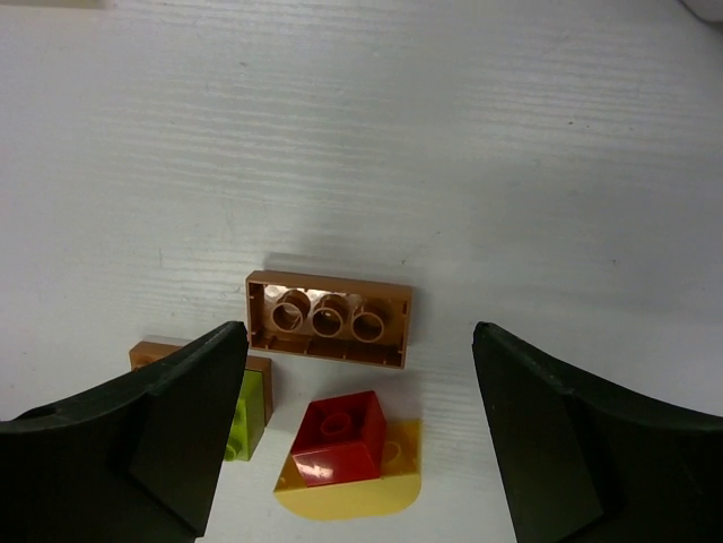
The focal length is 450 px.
Compute the depth of pixel (610, 79) in camera coordinates.
Answer: 13.7 centimeters
Estimate depth: the overturned brown brick at (329, 319).
Answer: 17.8 centimeters
Nearer to camera: pixel (585, 493), or pixel (432, 145)?
Answer: Pixel (585, 493)
Is it pixel (156, 336) or pixel (365, 208) that's farther from the camera?
Answer: Pixel (156, 336)
